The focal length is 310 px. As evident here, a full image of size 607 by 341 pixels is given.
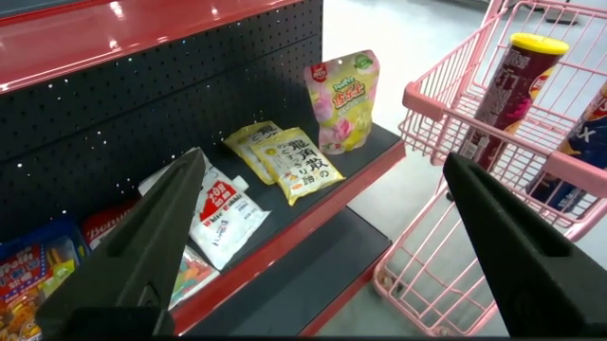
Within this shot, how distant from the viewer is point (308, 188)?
60.0 cm

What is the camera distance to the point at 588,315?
0.065m

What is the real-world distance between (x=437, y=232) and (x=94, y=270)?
1.157 metres

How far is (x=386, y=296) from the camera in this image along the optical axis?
842 mm

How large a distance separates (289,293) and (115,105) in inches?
23.85

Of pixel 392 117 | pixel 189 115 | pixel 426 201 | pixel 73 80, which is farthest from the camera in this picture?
pixel 392 117

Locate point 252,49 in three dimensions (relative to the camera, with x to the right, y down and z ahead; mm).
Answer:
(-110, -279, 657)

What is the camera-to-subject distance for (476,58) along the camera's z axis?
67.4 cm

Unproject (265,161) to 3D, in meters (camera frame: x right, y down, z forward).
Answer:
(-0.081, -0.036, 0.644)

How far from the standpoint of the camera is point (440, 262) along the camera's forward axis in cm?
101.2

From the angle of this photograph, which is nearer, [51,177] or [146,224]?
[146,224]

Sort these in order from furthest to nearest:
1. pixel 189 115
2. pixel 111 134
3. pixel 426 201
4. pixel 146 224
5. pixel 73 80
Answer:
pixel 426 201
pixel 189 115
pixel 111 134
pixel 73 80
pixel 146 224

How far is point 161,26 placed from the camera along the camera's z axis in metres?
0.233

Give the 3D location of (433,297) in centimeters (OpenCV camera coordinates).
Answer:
(39.1, 35.7, 92.4)

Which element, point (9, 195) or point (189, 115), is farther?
point (189, 115)

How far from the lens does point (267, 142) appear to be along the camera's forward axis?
2.249 ft

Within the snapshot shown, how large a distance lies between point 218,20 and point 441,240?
3.416 feet

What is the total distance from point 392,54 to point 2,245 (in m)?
2.338

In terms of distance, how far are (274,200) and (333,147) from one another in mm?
181

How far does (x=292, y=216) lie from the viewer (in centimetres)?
57.6

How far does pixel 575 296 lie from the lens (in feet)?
0.226

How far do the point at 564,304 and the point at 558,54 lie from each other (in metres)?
0.455
